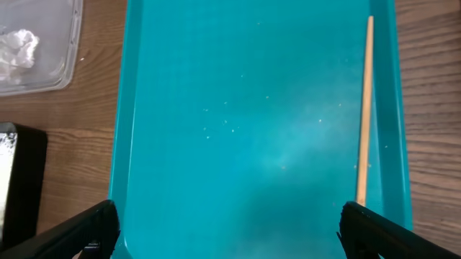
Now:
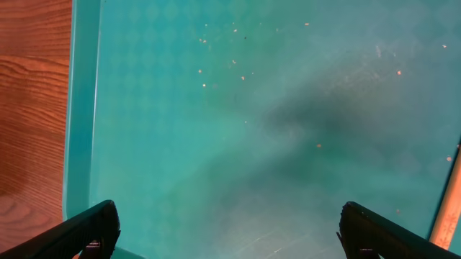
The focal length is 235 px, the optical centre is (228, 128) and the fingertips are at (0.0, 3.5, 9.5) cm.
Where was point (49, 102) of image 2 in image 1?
[92, 159]
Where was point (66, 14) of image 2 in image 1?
[109, 97]
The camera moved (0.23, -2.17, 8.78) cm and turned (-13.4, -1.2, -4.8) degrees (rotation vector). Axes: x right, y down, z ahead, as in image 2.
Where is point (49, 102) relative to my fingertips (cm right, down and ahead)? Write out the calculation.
Match in image 1: (92, 159)
Lens distortion: small
Without the rotation = (92, 159) rotated by (13.4, 1.2, 4.8) degrees = (98, 93)
Shift in x = 98 - 49 = 49 px
Pixels from centre = 98 - 228 = -130 px
Depth = (focal length * move right - pixels from centre * move ahead) / shift = (235 * 0.23 - (-130) * 8.78) / 49 = (54.05 - (-1141.4)) / 49 = 1195.45 / 49 = 24.4 cm
Right of the camera: about -18.9 cm
Down from the camera: about -2.7 cm
From the fingertips = (right, down, depth) - fingertips = (-18.9, -2.7, 24.4) - (0.0, 3.5, 9.5) = (-18.9, -6.2, 14.9) cm
Between the fingers? no
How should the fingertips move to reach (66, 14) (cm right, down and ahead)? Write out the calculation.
Match in image 1: (109, 97)
Lens distortion: small
Without the rotation = (109, 97) rotated by (13.4, 1.2, 4.8) degrees = (113, 28)
Shift in x = 113 - 66 = 47 px
Pixels from centre = 113 - 228 = -115 px
Depth = (focal length * move right - pixels from centre * move ahead) / shift = (235 * 0.23 - (-115) * 8.78) / 47 = (54.05 - (-1009.7)) / 47 = 1063.75 / 47 = 22.6 cm
Right of the camera: about -15.8 cm
Down from the camera: about -11.2 cm
From the fingertips = (right, down, depth) - fingertips = (-15.8, -11.2, 22.6) - (0.0, 3.5, 9.5) = (-15.8, -14.7, 13.1) cm
Between the fingers? no
